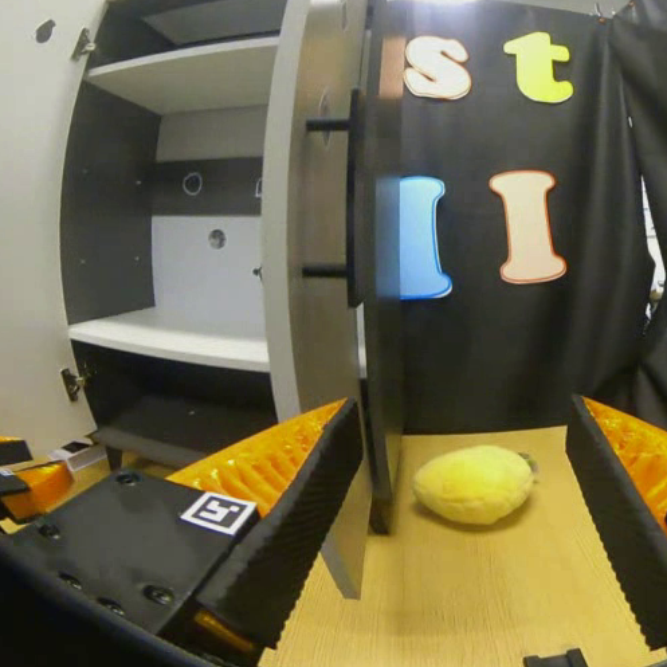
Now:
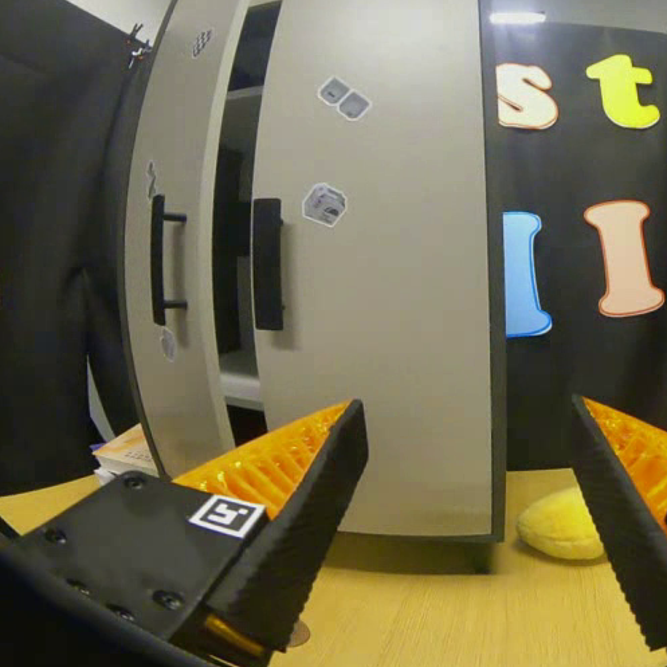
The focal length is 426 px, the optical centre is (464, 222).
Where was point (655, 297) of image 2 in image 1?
[557, 265]
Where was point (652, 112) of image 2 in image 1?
[566, 87]
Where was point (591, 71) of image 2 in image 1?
[508, 47]
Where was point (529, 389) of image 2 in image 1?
[426, 352]
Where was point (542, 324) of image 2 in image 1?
[442, 287]
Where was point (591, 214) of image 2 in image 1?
[496, 182]
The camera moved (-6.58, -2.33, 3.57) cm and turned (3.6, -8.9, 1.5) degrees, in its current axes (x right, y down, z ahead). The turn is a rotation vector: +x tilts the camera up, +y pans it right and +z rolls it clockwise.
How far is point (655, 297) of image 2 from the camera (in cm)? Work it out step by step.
In image 1: (557, 265)
Lens distortion: too large to triangulate
Estimated depth ≈ 90.4 cm
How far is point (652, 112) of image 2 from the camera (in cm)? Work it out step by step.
In image 1: (566, 87)
Lens distortion: too large to triangulate
Estimated depth ≈ 102.7 cm
